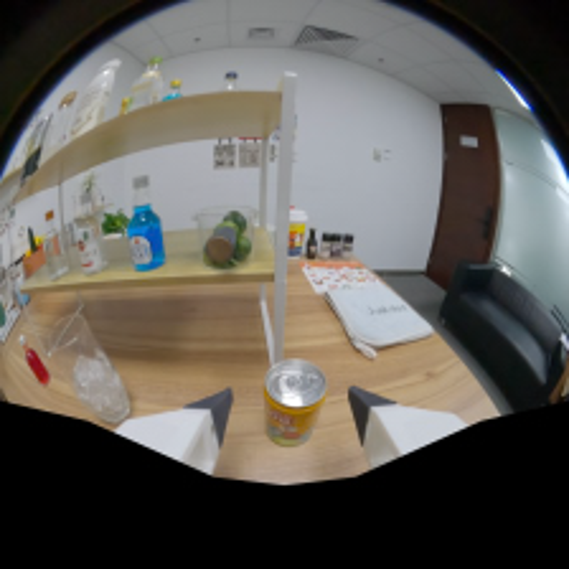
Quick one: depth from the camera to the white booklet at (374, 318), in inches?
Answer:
The estimated depth of the white booklet at (374, 318) from the camera is 15.3 in.
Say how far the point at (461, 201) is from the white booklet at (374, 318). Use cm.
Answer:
Measured point to point, the point at (461, 201) and the white booklet at (374, 318) are 257.2 cm apart.
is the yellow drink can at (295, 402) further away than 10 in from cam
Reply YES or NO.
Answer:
NO
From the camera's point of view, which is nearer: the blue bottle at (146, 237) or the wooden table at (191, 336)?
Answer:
Between the wooden table at (191, 336) and the blue bottle at (146, 237), the nearer to the camera turns out to be the blue bottle.
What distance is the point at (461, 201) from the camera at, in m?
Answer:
The camera is separated from the point at (461, 201) by 1.801 m.
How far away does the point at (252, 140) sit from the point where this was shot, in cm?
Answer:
In camera coordinates, the point at (252, 140) has a depth of 160.7 cm.
